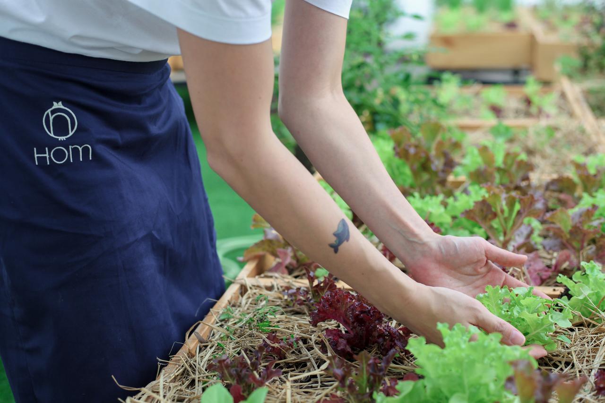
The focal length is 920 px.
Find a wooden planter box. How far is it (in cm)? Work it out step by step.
Pixel: (480, 49)
Edge pixels: (427, 53), (530, 48)
Span in pixels = √((530 − 427)² + (53 − 48)²) = 103 px
Actual span ≈ 55.0 cm
Depth = focal length × actual span / span in pixels = 920 × 55.0 / 103 = 491.3 cm
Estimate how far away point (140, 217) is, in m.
1.541
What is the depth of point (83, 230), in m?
1.479
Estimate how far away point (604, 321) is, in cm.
160.8
